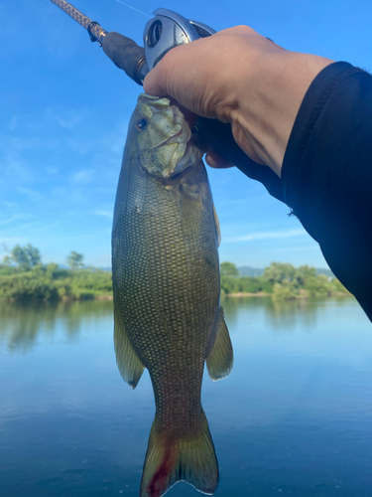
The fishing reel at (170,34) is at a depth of 0.33m.
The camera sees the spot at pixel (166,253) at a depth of 0.36m.
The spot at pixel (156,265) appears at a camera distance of 0.36m.
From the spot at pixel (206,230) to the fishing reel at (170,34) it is 0.16m.
